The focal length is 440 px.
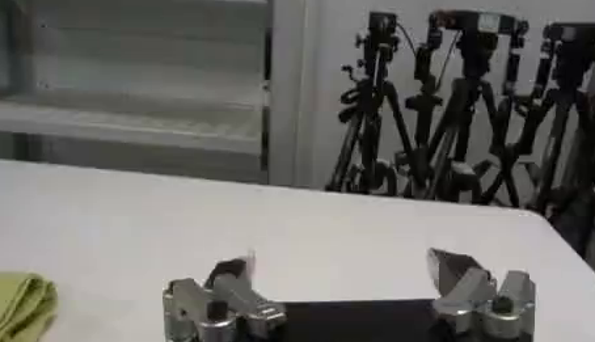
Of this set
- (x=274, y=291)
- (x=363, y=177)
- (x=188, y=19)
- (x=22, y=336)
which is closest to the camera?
(x=22, y=336)

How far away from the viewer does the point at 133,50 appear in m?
1.464

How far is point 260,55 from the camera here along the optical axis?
1.400 metres

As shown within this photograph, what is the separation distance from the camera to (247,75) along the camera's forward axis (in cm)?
142.5

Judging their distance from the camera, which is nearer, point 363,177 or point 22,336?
point 22,336

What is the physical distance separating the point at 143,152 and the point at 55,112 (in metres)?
0.319

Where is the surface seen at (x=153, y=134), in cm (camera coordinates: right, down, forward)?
(-35.7, -9.2, 112.3)

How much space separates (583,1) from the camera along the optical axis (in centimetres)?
140.0

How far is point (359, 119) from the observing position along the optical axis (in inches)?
44.87

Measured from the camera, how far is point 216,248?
47.4 centimetres

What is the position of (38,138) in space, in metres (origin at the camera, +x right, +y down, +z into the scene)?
(-0.893, -0.113, 1.580)

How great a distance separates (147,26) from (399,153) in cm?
90.1

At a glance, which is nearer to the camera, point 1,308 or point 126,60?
point 1,308

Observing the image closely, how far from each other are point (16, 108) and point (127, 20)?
0.421 metres

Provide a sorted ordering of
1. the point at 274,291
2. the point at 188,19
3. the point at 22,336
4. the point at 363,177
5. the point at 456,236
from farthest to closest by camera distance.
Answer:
the point at 188,19
the point at 363,177
the point at 456,236
the point at 274,291
the point at 22,336

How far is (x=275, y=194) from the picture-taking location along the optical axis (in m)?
0.618

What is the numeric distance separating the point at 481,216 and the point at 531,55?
1149 millimetres

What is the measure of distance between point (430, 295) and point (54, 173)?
559 millimetres

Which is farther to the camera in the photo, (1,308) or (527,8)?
(527,8)

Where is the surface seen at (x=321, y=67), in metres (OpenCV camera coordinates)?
(0.089, -0.367, 1.543)

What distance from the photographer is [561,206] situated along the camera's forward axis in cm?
111.0

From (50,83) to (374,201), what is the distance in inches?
53.73

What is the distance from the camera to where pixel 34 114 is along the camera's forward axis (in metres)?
1.230
